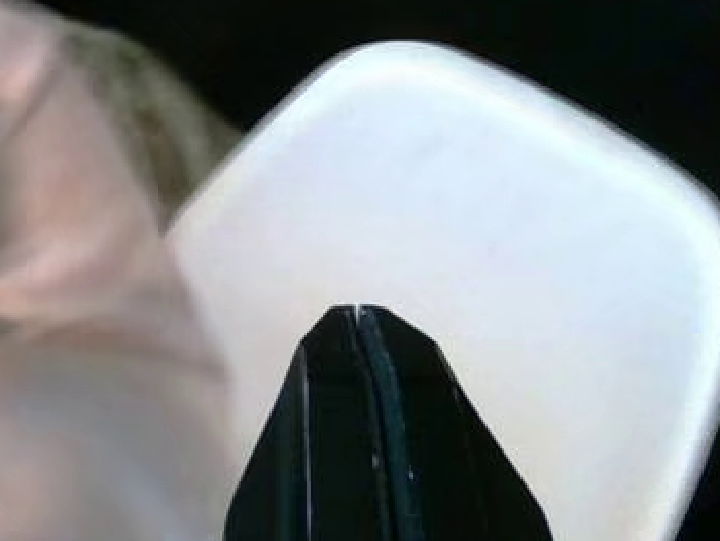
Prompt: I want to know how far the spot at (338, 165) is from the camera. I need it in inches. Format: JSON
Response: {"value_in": 17.0}

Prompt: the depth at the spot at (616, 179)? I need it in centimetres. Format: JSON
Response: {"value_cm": 41.3}

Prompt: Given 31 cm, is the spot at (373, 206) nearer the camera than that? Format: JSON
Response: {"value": false}

